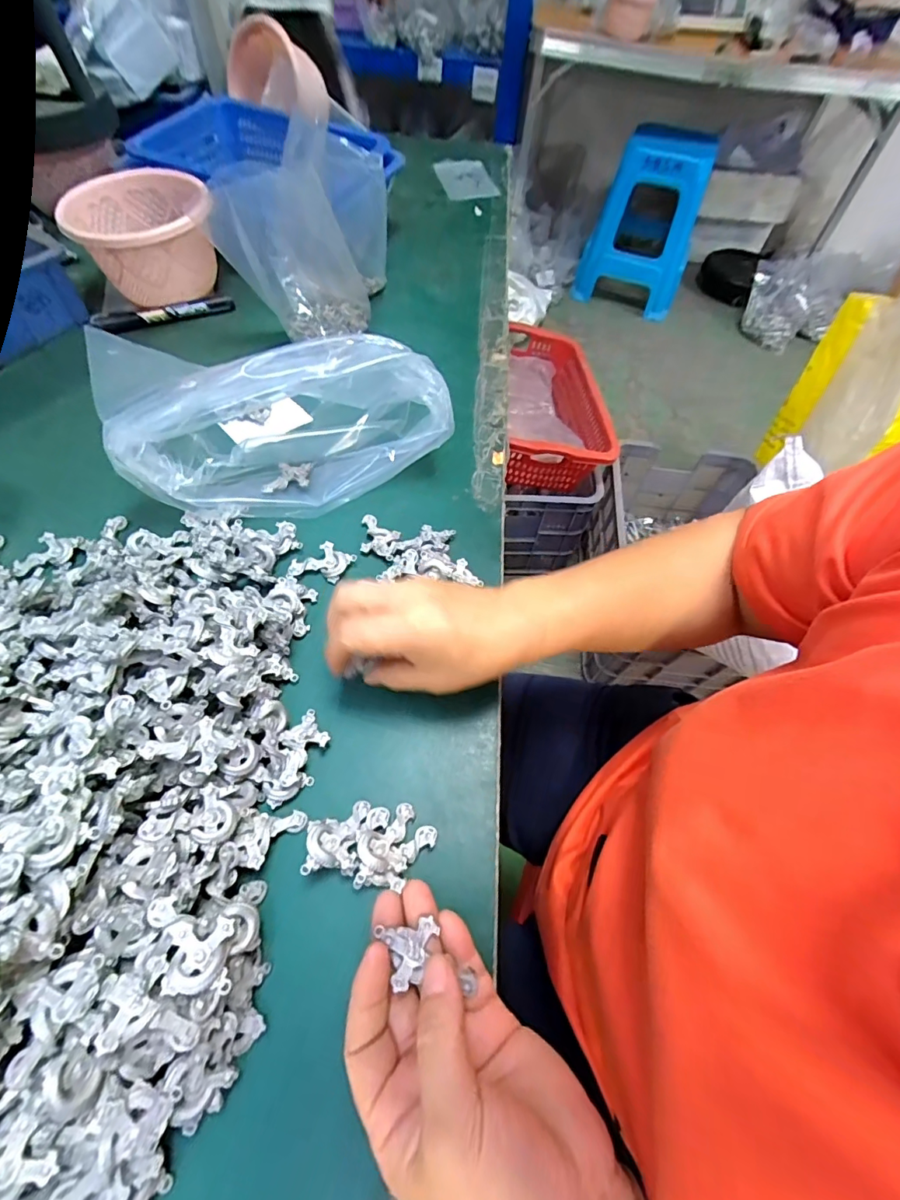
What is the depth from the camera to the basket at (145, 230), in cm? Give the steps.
Edges: (54, 211), (210, 210)
True span across the view ≈ 17.2 cm
Span in the image = √((210 - 54)² + (211 - 210)²) = 156 px
Focal length ≈ 480 px
Depth = focal length × true span / span in the image = 480 × 17.2 / 156 = 52.9 cm
